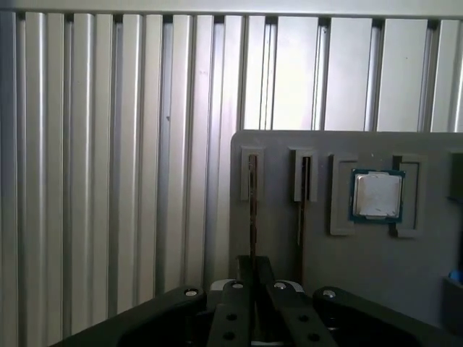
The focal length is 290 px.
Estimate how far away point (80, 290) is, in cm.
23.6
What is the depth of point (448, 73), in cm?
20.8
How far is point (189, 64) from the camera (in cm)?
22.0
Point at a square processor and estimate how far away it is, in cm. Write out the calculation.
Pixel: (375, 189)
Edges: (375, 222), (378, 171)
Apparent span = √((378 - 375)² + (222 - 171)²) = 51 px
True span ≈ 3.7 cm
Depth = focal length · true span / apparent span = 290 · 3.7 / 51 = 21.0 cm
